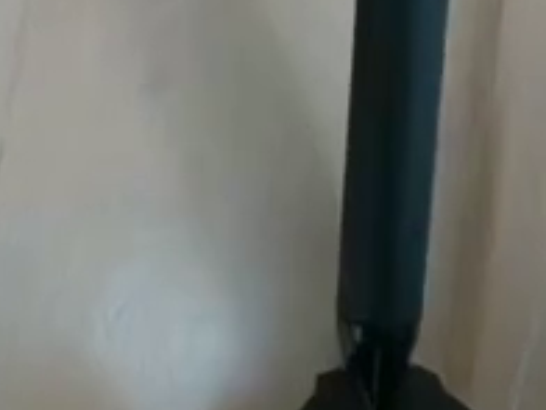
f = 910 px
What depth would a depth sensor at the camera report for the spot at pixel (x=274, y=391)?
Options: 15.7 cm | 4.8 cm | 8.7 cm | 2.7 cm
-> 8.7 cm
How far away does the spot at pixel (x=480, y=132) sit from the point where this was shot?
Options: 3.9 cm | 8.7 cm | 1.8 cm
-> 8.7 cm
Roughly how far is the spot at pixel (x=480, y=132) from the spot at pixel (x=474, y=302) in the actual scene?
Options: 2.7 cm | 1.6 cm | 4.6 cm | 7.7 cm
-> 1.6 cm
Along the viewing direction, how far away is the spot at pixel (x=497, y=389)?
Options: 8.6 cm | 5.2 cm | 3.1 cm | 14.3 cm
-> 8.6 cm
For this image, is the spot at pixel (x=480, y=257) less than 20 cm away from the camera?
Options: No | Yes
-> Yes
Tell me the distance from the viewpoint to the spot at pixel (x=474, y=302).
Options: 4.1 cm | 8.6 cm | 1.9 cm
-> 8.6 cm
